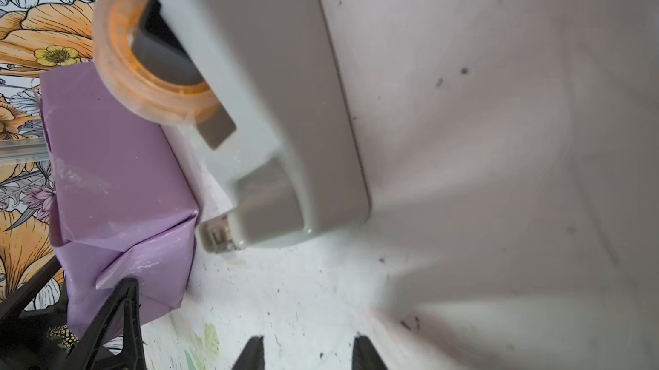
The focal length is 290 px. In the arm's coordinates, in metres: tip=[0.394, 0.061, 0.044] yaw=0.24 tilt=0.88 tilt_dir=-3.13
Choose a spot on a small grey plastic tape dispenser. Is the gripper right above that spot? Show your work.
Small grey plastic tape dispenser: at (282, 95)
Spot straight below the gripper: (359, 312)
Gap right in the image ~ -0.010 m
Gap up in the image ~ 0.076 m
Image right, in the arm's axes = (cos(yaw), sin(yaw)) = (cos(0.24), sin(0.24)) = (0.971, 0.238)
Image up, in the arm's axes = (-sin(yaw), cos(yaw)) = (-0.238, 0.971)
Move = gap right * image right + gap up * image up = -0.010 * (0.971, 0.238) + 0.076 * (-0.238, 0.971) = (-0.028, 0.071) m
Target = tip + move = (0.394, 0.061) + (-0.028, 0.071) = (0.366, 0.132) m
Length of the move = sqrt((-0.028)**2 + 0.071**2) = 0.076 m
Lined up (within 0.02 m)? 0.076 >= 0.02, so no
